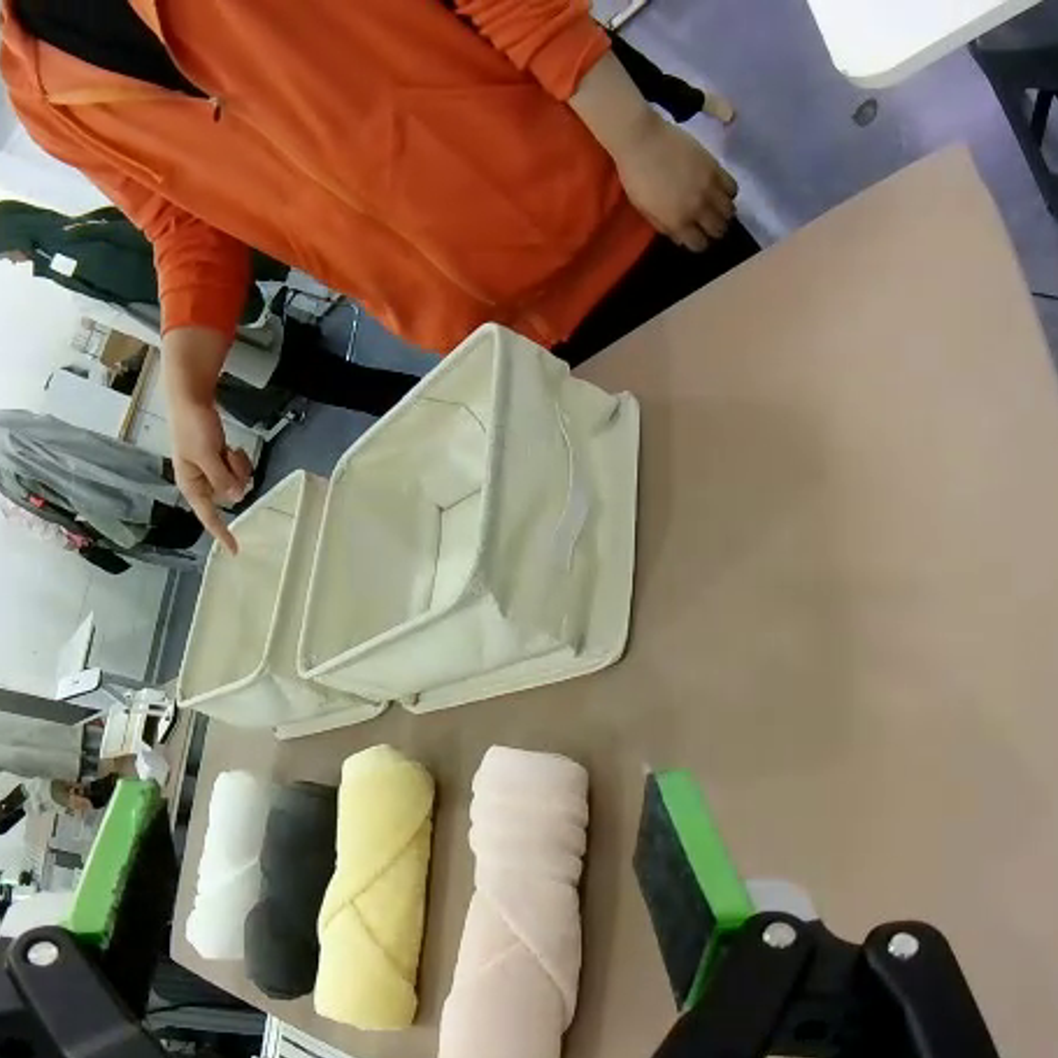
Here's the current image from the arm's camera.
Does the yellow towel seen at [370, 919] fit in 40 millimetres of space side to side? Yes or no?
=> no
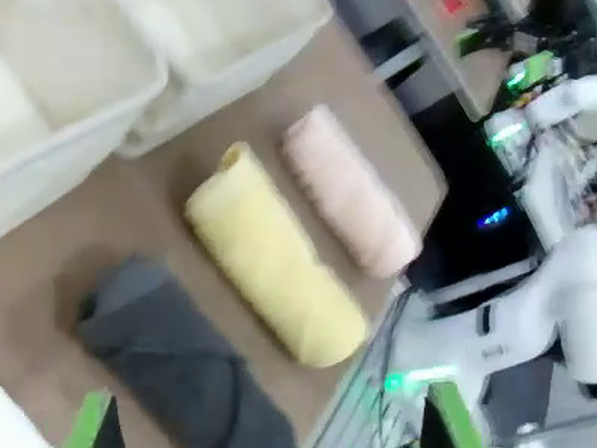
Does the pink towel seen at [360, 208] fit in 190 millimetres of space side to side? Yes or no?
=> yes
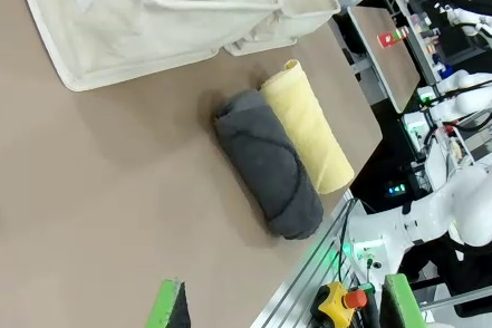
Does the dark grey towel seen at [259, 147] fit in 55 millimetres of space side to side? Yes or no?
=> no
